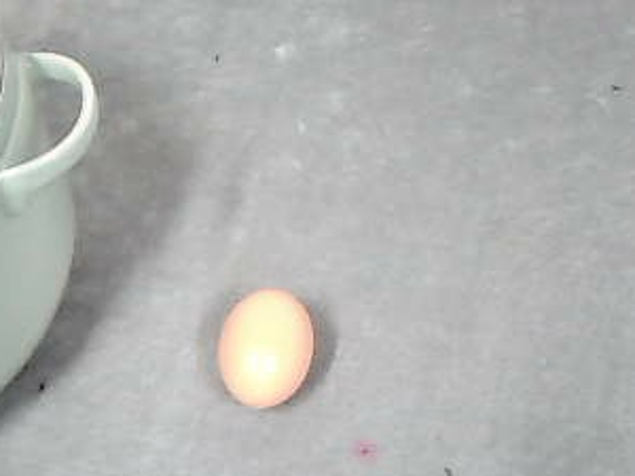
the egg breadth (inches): 1.7
